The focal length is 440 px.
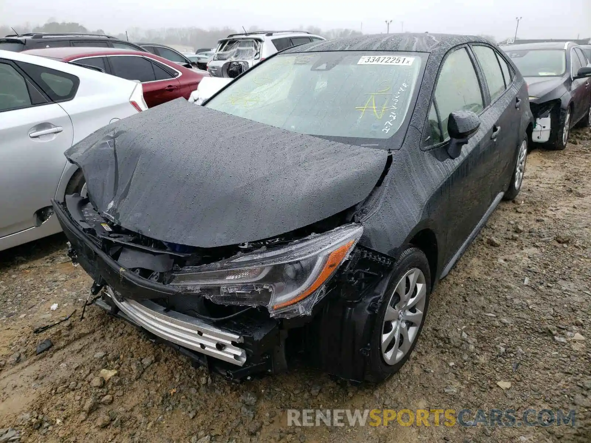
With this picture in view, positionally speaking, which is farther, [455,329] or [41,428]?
[455,329]

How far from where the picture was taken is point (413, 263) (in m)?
2.12

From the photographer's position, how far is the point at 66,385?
2.28 meters

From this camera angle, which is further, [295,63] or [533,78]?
[533,78]

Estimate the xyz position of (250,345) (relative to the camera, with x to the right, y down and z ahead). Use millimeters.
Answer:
(-172, 479, 1686)

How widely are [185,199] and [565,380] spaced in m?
2.16

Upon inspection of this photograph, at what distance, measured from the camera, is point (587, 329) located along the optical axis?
267 cm

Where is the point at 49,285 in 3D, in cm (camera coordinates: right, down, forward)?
(-177, 46, 315)

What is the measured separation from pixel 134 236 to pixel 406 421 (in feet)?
5.08

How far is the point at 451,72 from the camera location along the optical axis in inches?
108

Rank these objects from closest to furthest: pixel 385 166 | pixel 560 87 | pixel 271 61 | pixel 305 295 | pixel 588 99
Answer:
pixel 305 295, pixel 385 166, pixel 271 61, pixel 560 87, pixel 588 99

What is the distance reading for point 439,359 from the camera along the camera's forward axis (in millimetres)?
2477

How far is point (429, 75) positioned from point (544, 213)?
2.60m

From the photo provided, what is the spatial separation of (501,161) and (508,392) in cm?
182

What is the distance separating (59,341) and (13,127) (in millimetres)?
1590

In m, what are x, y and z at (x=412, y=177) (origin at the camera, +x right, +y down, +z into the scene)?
(0.56, -0.21, 2.09)

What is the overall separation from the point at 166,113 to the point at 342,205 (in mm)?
1474

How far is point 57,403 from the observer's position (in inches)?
86.0

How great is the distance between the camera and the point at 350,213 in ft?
6.10

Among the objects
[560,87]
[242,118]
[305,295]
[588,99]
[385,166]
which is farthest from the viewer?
[588,99]

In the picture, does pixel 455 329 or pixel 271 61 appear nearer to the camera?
pixel 455 329

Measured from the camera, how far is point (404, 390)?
7.46ft

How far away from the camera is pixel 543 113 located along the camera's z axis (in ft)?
20.2
